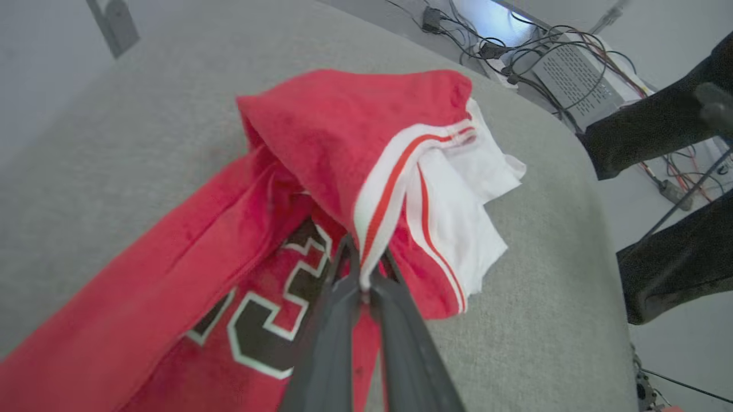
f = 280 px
With the spot at 205,347 set to zero depth, the spot at 533,377 sits at 6 centimeters.
From the lens, the spot at 536,249 is about 24 centimeters away.
In terms of distance to the camera, between the spot at 198,360 and the spot at 135,171 the larger belongs to the spot at 135,171.
A string stretched from the spot at 538,377 to the spot at 198,360 would measure 21 centimeters.
Seen from the camera, the spot at 481,356 lies at a depth of 18 centimeters.
From the lens, the spot at 538,377 is about 19 centimeters away.
